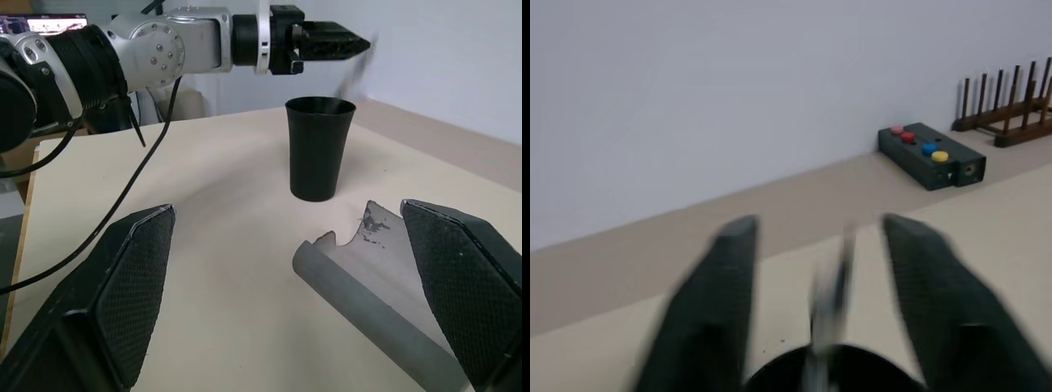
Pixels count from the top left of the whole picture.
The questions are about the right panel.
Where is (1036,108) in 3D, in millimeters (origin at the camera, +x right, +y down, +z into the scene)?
(472, -169, 614)

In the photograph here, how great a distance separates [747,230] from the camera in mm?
88

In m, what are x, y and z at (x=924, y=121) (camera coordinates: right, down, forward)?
(0.251, -0.140, 0.601)

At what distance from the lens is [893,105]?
0.56 meters

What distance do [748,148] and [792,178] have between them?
0.301 ft

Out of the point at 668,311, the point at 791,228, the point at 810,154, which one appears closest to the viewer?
the point at 668,311

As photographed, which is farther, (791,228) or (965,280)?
(791,228)

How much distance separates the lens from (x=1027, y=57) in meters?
0.60

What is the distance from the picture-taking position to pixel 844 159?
581mm

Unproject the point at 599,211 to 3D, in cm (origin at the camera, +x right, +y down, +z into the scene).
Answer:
(-28.1, 2.1, 47.2)

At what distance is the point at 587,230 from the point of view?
47.7 cm

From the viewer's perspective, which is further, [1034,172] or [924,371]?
[1034,172]

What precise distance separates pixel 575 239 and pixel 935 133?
584 mm

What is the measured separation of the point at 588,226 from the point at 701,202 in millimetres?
166

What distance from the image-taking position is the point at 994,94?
61.4 cm

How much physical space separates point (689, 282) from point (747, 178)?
465 mm

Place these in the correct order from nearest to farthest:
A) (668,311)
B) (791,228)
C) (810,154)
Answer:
(668,311), (791,228), (810,154)

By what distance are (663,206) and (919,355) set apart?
0.48 m

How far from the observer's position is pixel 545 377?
0.28 meters

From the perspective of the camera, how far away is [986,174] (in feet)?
1.53

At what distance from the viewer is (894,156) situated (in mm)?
540

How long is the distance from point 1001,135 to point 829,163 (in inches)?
11.37

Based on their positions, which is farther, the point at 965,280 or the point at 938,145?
the point at 938,145
